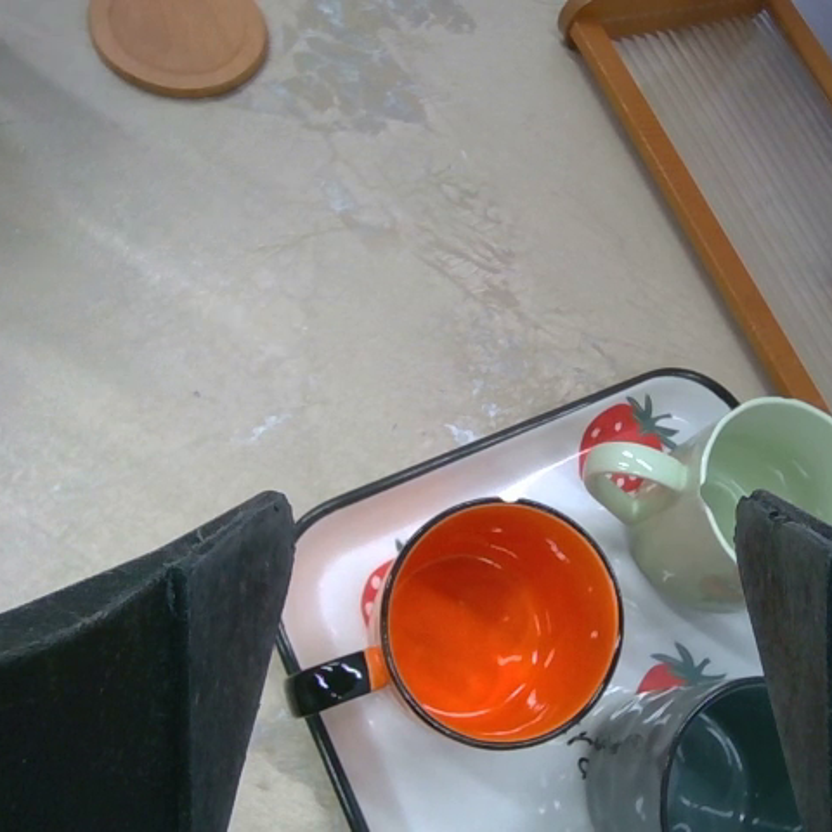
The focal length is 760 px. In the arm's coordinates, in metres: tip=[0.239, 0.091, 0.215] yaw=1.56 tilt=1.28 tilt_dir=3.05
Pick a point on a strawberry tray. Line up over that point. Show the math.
Strawberry tray: at (418, 784)
Spot straight below the gripper: (400, 625)
Gap right in the picture ~ 0.013 m
Gap up in the picture ~ -0.064 m
Picture right, in the arm's axes = (cos(yaw), sin(yaw)) = (cos(1.56), sin(1.56)) = (0.011, 1.000)
Picture up, in the arm's axes = (-sin(yaw), cos(yaw)) = (-1.000, 0.011)
Move = gap right * picture right + gap up * picture up = 0.013 * (0.011, 1.000) + (-0.064) * (-1.000, 0.011) = (0.064, 0.012) m
New position = tip + move = (0.239, 0.091) + (0.064, 0.012) = (0.303, 0.103) m
Distance to move = sqrt(0.064**2 + 0.012**2) = 0.065 m
Lined up to begin with (within 0.02 m)? 0.065 >= 0.02, so no
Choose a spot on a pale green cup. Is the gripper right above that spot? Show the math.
Pale green cup: at (775, 446)
Spot straight below the gripper: (400, 625)
Gap right in the picture ~ 0.159 m
Gap up in the picture ~ 0.078 m
Picture right, in the arm's axes = (cos(yaw), sin(yaw)) = (cos(1.56), sin(1.56)) = (0.011, 1.000)
Picture up, in the arm's axes = (-sin(yaw), cos(yaw)) = (-1.000, 0.011)
Move = gap right * picture right + gap up * picture up = 0.159 * (0.011, 1.000) + 0.078 * (-1.000, 0.011) = (-0.076, 0.160) m
New position = tip + move = (0.239, 0.091) + (-0.076, 0.160) = (0.163, 0.251) m
Distance to move = sqrt((-0.076)**2 + 0.160**2) = 0.177 m
Lined up (within 0.02 m)? 0.177 >= 0.02, so no
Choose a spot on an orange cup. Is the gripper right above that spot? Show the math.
Orange cup: at (494, 619)
Spot straight below the gripper: (400, 625)
Gap right in the picture ~ 0.042 m
Gap up in the picture ~ 0.004 m
Picture right, in the arm's axes = (cos(yaw), sin(yaw)) = (cos(1.56), sin(1.56)) = (0.011, 1.000)
Picture up, in the arm's axes = (-sin(yaw), cos(yaw)) = (-1.000, 0.011)
Move = gap right * picture right + gap up * picture up = 0.042 * (0.011, 1.000) + 0.004 * (-1.000, 0.011) = (-0.004, 0.042) m
New position = tip + move = (0.239, 0.091) + (-0.004, 0.042) = (0.235, 0.133) m
Distance to move = sqrt((-0.004)**2 + 0.042**2) = 0.042 m
Lined up (within 0.02 m)? 0.042 >= 0.02, so no
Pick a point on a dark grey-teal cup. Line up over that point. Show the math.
Dark grey-teal cup: at (657, 793)
Spot straight below the gripper: (400, 625)
Gap right in the picture ~ 0.086 m
Gap up in the picture ~ -0.063 m
Picture right, in the arm's axes = (cos(yaw), sin(yaw)) = (cos(1.56), sin(1.56)) = (0.011, 1.000)
Picture up, in the arm's axes = (-sin(yaw), cos(yaw)) = (-1.000, 0.011)
Move = gap right * picture right + gap up * picture up = 0.086 * (0.011, 1.000) + (-0.063) * (-1.000, 0.011) = (0.064, 0.085) m
New position = tip + move = (0.239, 0.091) + (0.064, 0.085) = (0.303, 0.176) m
Distance to move = sqrt(0.064**2 + 0.085**2) = 0.106 m
Lined up to begin with (within 0.02 m)? 0.106 >= 0.02, so no
